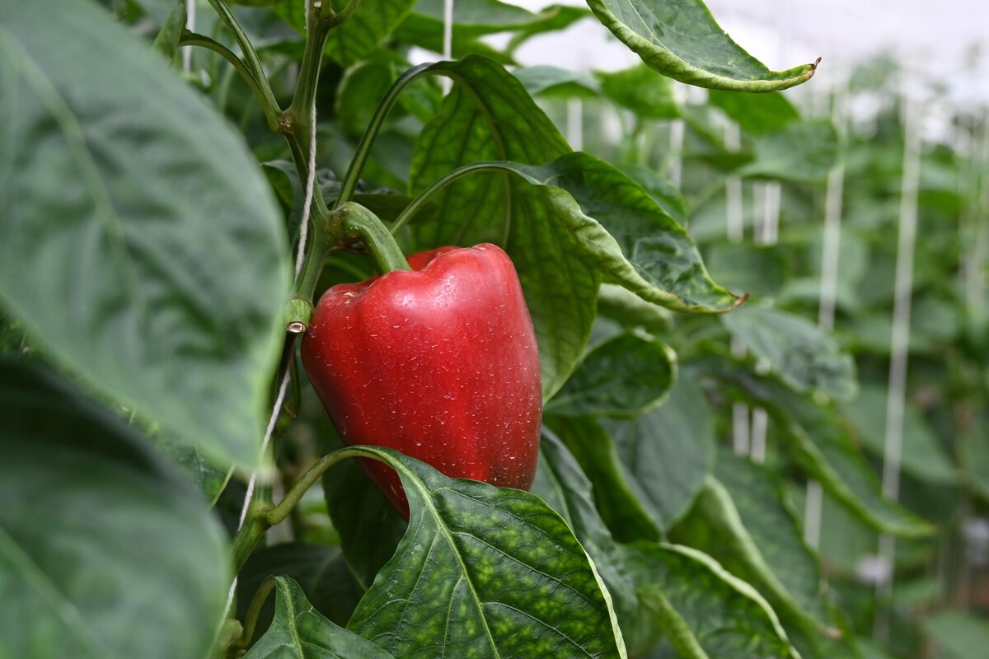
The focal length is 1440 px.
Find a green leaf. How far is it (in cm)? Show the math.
Location: (501, 201)
Edges: (448, 64), (573, 366)
Apparent span = √((573 − 448)² + (366 − 64)²) = 327 px
Actual span ≈ 13.0 cm
Depth = focal length × actual span ÷ apparent span = 1440 × 13.0 ÷ 327 = 57.2 cm
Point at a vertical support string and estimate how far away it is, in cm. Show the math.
Location: (901, 338)
Edges: (881, 638), (905, 73)
Apparent span = √((905 − 881)² + (638 − 73)²) = 566 px
Actual span ≈ 57.5 cm
Depth = focal length × actual span ÷ apparent span = 1440 × 57.5 ÷ 566 = 146.3 cm
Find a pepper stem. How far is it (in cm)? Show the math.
Location: (370, 234)
Edges: (337, 208), (410, 268)
Apparent span = √((410 − 337)² + (268 − 208)²) = 94 px
Actual span ≈ 3.3 cm
Depth = focal length × actual span ÷ apparent span = 1440 × 3.3 ÷ 94 = 50.6 cm
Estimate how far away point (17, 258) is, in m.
0.338
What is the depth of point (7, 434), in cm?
36.2
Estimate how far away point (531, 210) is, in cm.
56.5
